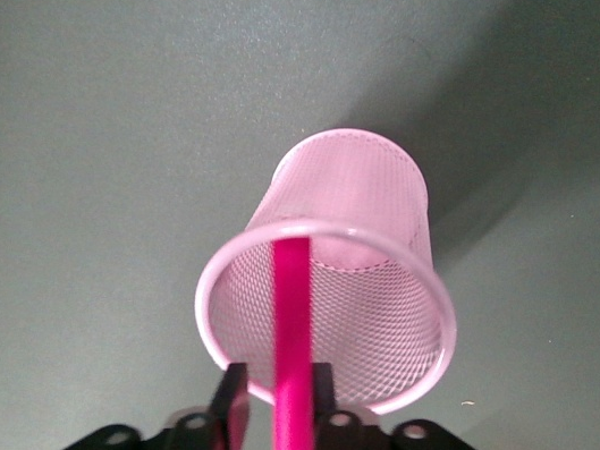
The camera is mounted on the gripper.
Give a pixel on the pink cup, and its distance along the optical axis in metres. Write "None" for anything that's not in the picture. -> <361, 202>, 0.146m
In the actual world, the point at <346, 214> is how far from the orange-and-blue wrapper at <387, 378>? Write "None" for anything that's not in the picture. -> None
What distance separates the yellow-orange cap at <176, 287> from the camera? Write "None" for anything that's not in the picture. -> None
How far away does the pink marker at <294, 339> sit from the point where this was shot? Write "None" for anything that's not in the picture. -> About 0.138m.
